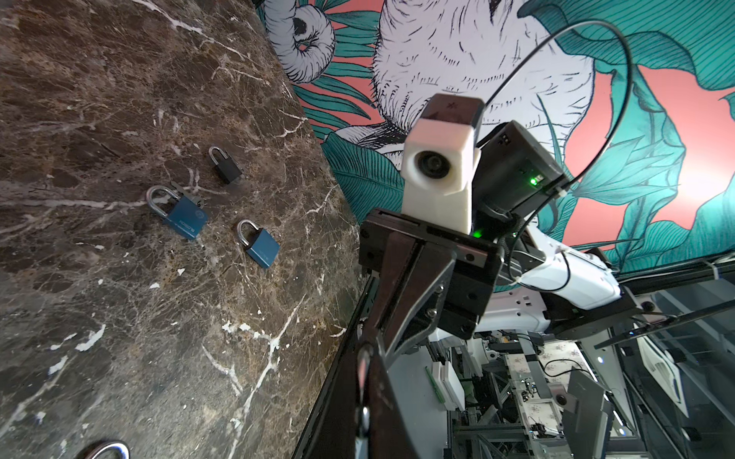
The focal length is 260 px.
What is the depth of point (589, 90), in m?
0.542
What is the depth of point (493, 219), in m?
0.235
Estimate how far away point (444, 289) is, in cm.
16.9
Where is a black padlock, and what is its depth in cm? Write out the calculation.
Position in the image: (227, 168)
Edge pixels: (211, 147), (235, 179)
Size in pixels = √((235 - 211)² + (179 - 147)²) = 40 px
True size ≈ 5.5 cm
Depth = focal length · true size / size in pixels = 260 · 5.5 / 40 = 35.8 cm
